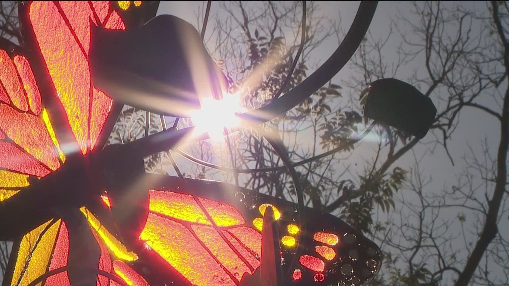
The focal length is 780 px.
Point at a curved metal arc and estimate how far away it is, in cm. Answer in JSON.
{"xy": [278, 167], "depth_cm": 147.9}
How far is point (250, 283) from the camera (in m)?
1.292
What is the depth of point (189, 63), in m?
1.046
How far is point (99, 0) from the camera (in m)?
2.071
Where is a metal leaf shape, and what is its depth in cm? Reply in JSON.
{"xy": [155, 67], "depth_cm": 103.7}
